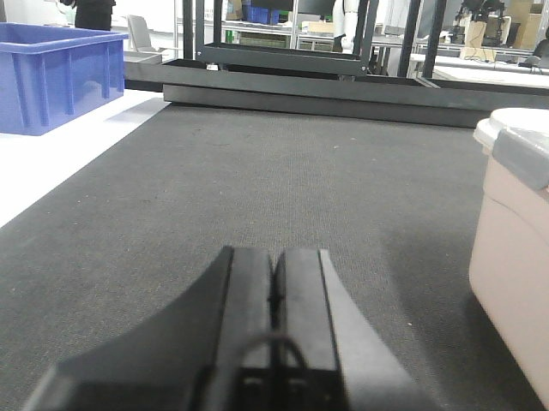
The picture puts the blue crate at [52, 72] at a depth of 773 millimeters.
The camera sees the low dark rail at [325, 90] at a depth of 927 millimeters.
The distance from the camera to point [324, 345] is 77 millimeters.
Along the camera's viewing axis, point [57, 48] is 766 millimeters out.
